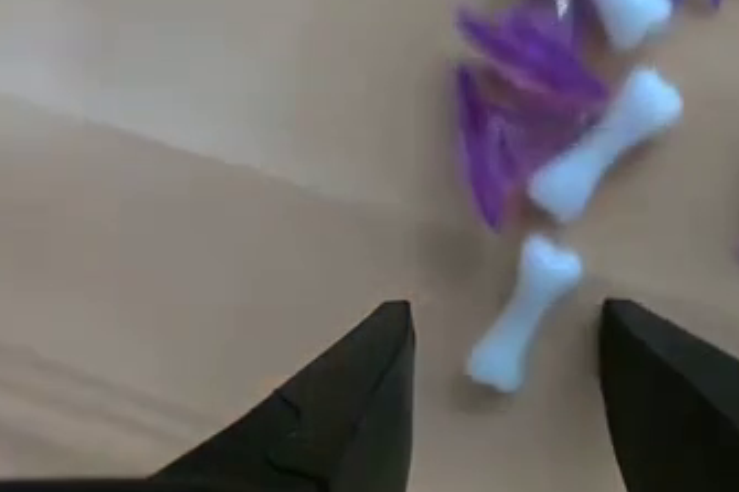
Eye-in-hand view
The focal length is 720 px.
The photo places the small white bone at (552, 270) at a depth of 0.110 m.
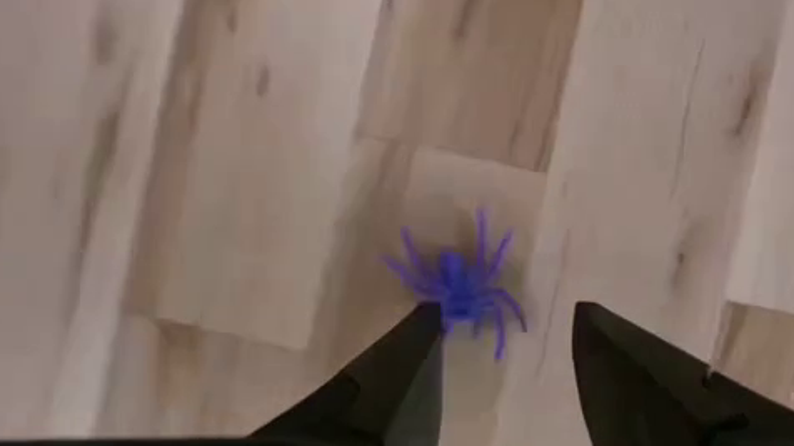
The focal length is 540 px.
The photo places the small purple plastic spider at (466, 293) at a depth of 0.119 m.
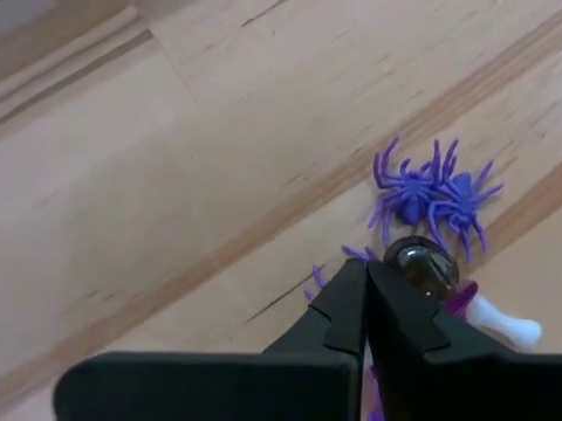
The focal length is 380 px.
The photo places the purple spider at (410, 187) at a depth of 0.115 m.
